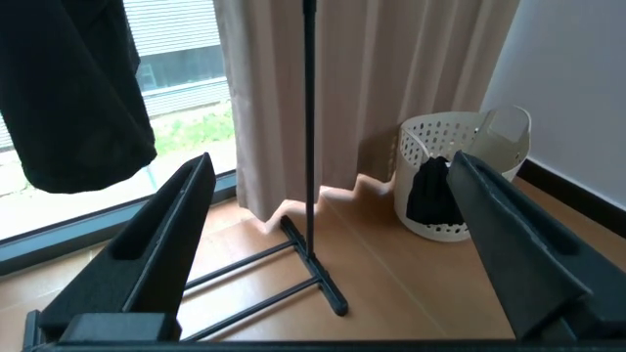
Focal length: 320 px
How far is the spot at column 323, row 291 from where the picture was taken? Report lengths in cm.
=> 92.4 centimetres
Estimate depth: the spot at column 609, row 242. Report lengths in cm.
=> 108.1 centimetres
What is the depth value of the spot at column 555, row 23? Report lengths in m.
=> 1.115 metres
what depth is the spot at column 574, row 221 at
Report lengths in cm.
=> 116.6 centimetres
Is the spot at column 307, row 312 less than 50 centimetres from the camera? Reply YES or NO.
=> NO
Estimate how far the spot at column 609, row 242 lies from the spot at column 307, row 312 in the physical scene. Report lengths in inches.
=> 41.9 inches
